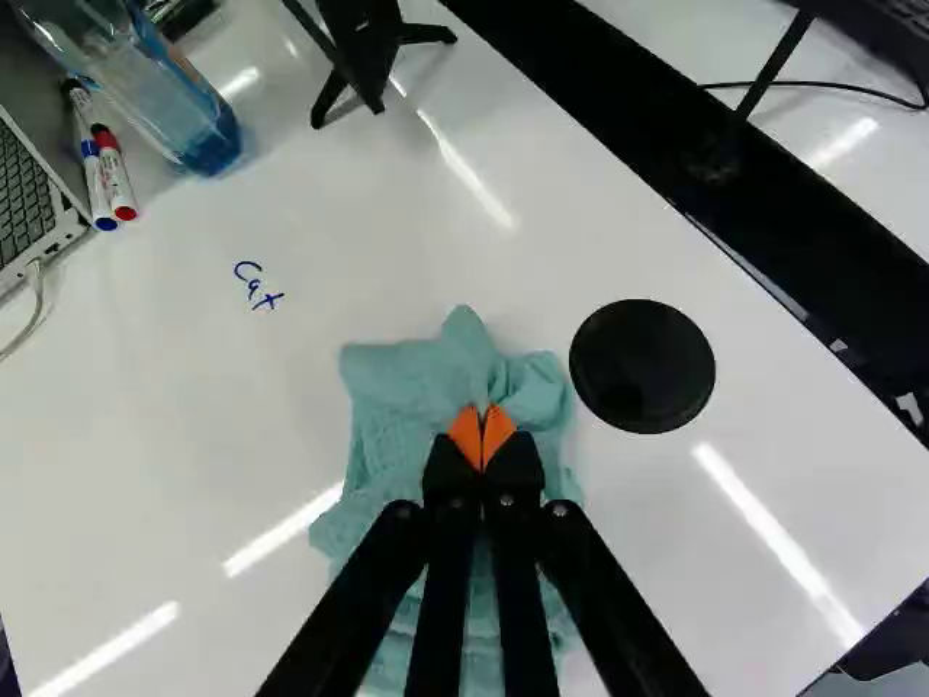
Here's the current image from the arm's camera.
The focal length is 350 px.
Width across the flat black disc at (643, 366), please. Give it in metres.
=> The width across the flat black disc at (643, 366) works out to 0.090m.
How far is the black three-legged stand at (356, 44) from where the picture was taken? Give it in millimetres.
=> In camera coordinates, the black three-legged stand at (356, 44) has a depth of 218mm.
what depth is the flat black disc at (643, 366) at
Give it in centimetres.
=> From the viewpoint of this photo, the flat black disc at (643, 366) is 22.1cm away.
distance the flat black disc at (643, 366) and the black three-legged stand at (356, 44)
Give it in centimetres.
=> Measured in 3D, the distance from the flat black disc at (643, 366) to the black three-legged stand at (356, 44) is 27.8cm.
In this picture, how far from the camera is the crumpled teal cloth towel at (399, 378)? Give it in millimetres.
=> From the viewpoint of this photo, the crumpled teal cloth towel at (399, 378) is 201mm away.
